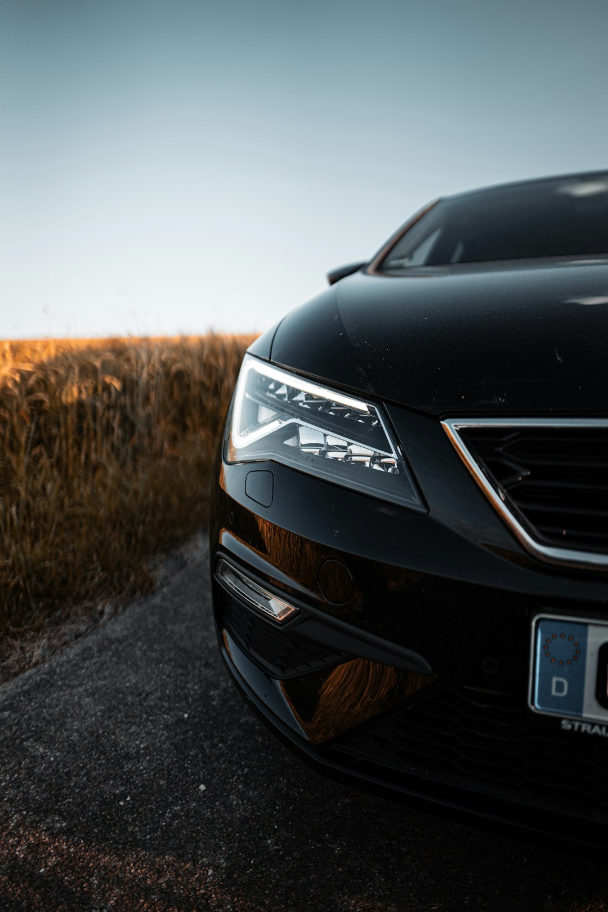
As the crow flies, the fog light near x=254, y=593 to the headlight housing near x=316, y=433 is 11 in.
